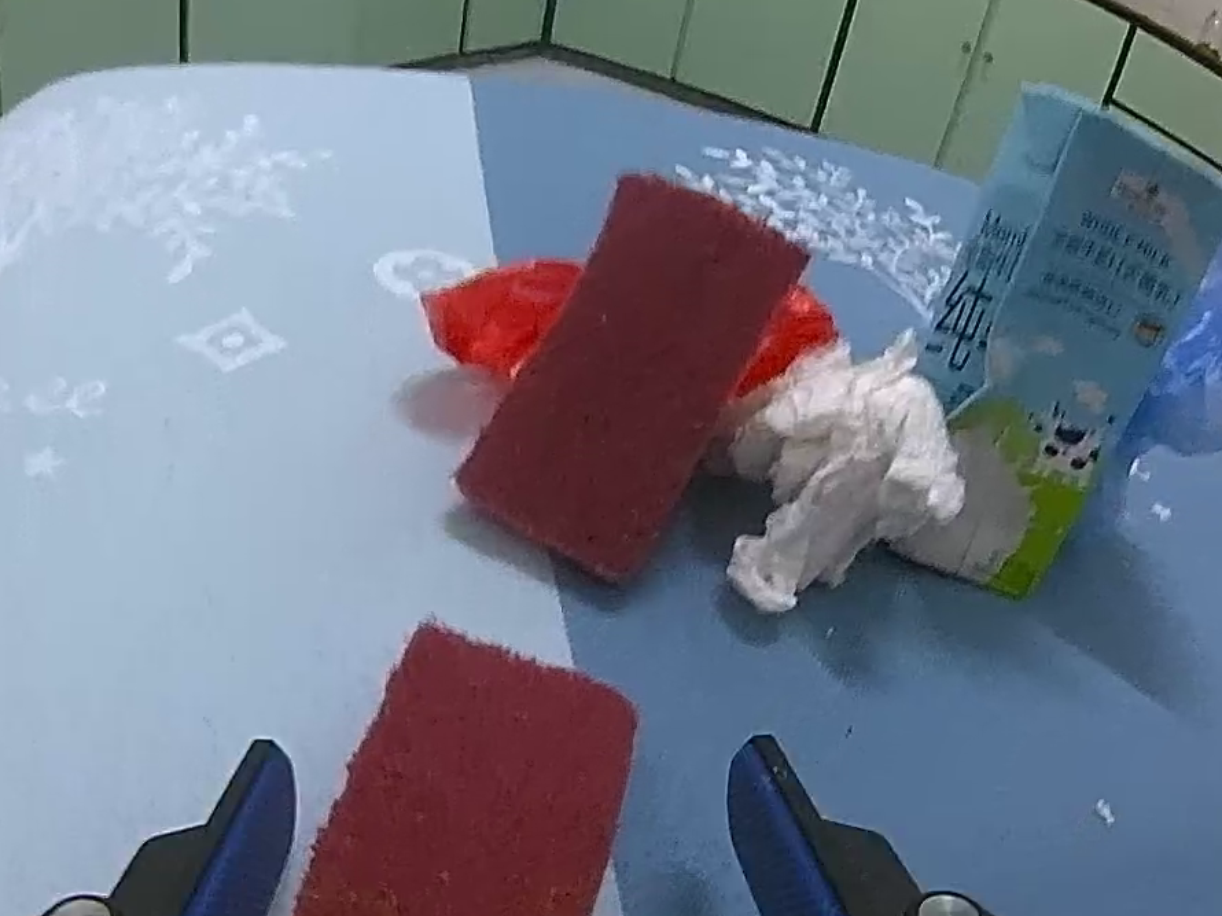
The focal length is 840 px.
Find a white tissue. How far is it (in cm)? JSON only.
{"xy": [850, 442], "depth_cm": 15.7}
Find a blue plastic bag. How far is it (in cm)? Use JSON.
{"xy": [1215, 381], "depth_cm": 14.9}
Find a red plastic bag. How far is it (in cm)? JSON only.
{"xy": [492, 317], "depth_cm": 20.0}
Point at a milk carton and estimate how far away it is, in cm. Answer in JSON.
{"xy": [1094, 238], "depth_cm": 14.2}
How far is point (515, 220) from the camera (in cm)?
29.6
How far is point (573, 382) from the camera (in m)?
0.175
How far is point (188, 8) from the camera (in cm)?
139.7
